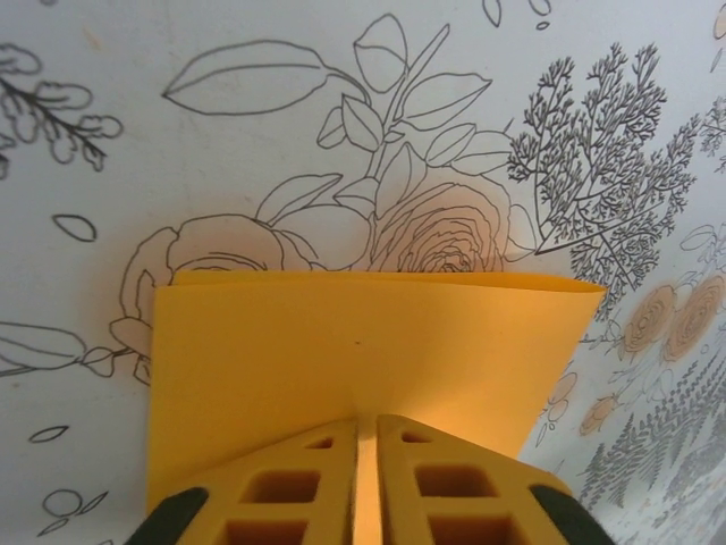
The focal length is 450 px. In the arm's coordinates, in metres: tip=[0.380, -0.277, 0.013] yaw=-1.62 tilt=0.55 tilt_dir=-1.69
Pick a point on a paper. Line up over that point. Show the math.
Paper: at (363, 353)
Spot straight below the gripper: (361, 431)
Offset right in the picture ≈ -0.001 m
Offset up in the picture ≈ 0.024 m
Picture right, in the arm's axes = (cos(yaw), sin(yaw)) = (cos(-1.62), sin(-1.62)) = (-0.049, -0.999)
Picture up, in the arm's axes = (-sin(yaw), cos(yaw)) = (0.999, -0.049)
Move = offset right × picture right + offset up × picture up = -0.001 × (-0.049, -0.999) + 0.024 × (0.999, -0.049) = (0.024, 0.000) m
Goal = tip + move = (0.380, -0.277) + (0.024, 0.000) = (0.404, -0.277) m
Distance to move = √(0.024² + 0.000²) = 0.024 m
Already lined up (within 0.02 m)? 0.024 ≥ 0.02, so no
